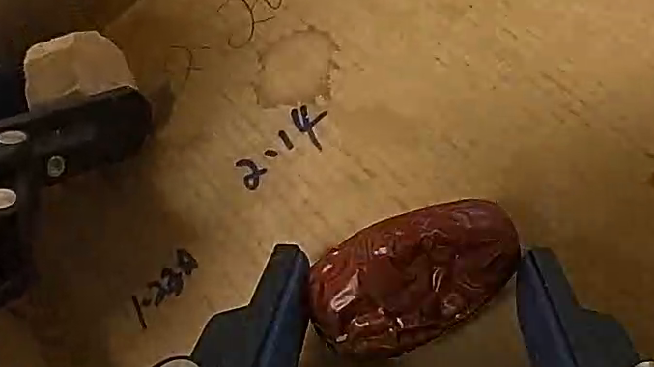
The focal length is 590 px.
Q1. Camera-to-red date range in cm? Roughly is fine. Number only.
A1. 11

Q2. Measured side to side, is the red date larger than 1 centimetre?
A2. yes

Q3. The length of the red date is what in cm? Roughly is fine. Number only.
A3. 4

